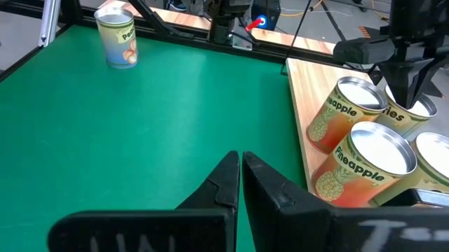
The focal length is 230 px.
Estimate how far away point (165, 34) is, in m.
0.559
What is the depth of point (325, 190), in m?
0.274
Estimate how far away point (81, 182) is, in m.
0.307
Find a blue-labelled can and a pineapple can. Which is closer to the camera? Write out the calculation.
Blue-labelled can: pixel (114, 18), depth ≈ 41.6 cm
Pineapple can: pixel (429, 178), depth ≈ 23.1 cm
Depths: 23.1 < 41.6
Closer: pineapple can
